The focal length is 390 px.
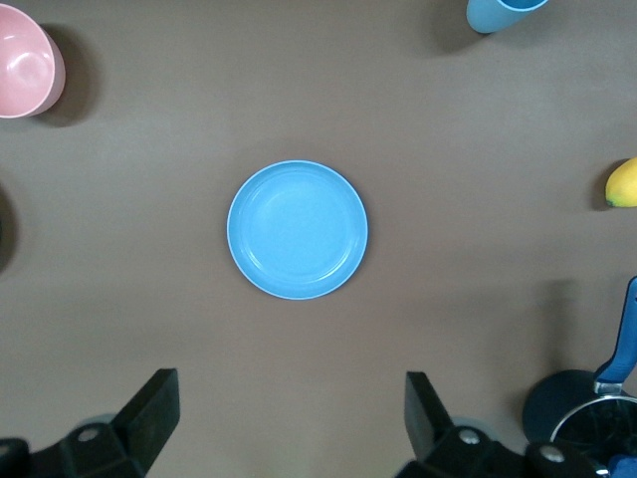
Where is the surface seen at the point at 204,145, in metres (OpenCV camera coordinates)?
(-0.168, -0.136, 0.553)

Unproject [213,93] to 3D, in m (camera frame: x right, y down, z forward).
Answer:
(-0.152, -0.208, 0.541)

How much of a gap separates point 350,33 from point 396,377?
514 mm

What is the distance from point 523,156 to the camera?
1.801ft

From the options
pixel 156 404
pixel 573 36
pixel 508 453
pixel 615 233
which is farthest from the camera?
pixel 615 233

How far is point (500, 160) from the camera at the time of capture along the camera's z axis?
0.550 metres

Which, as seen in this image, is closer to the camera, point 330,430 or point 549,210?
point 549,210

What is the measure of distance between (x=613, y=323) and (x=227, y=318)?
595 millimetres

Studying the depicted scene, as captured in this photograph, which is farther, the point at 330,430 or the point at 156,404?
the point at 330,430

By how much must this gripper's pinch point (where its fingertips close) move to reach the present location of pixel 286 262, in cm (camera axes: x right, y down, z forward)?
(-4.1, -2.7, 40.8)

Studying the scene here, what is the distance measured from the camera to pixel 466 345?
1.955ft

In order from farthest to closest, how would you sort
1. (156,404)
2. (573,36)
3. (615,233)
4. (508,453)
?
(615,233) > (573,36) > (156,404) > (508,453)

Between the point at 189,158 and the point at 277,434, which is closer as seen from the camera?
the point at 189,158

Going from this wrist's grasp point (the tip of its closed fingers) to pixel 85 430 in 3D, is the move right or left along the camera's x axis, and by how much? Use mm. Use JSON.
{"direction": "left", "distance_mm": 55}

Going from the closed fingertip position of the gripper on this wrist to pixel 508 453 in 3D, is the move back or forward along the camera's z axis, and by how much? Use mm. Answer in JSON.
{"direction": "back", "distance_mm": 59}

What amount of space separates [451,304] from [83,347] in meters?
0.581

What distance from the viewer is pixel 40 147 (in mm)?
558

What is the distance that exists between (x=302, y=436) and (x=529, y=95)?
0.622m

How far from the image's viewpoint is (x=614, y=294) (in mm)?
579

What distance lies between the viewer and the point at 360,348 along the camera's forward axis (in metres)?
0.599

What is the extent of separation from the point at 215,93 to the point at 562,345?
2.116 feet

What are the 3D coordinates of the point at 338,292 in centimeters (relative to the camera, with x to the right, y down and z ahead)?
(2.7, 7.8, 58.6)

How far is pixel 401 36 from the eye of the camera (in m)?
0.525

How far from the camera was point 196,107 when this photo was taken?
0.545 metres

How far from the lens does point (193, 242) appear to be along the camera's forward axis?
0.577 meters

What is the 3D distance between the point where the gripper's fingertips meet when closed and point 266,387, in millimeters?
488

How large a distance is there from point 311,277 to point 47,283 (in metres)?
0.409
